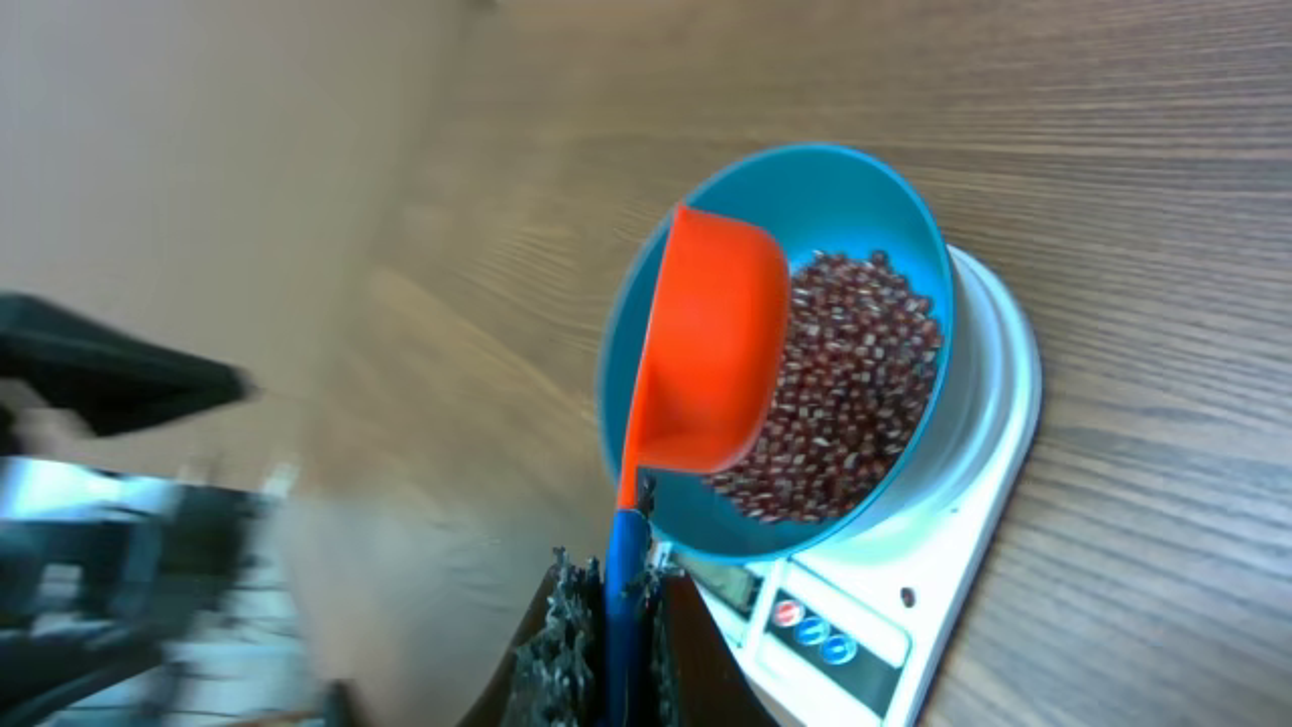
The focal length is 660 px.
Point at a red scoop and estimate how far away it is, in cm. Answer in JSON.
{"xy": [705, 346], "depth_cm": 13.3}
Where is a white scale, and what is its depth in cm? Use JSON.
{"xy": [1002, 437], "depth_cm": 25.3}
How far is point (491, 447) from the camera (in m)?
0.565
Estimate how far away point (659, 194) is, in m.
0.496
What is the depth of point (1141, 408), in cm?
24.4
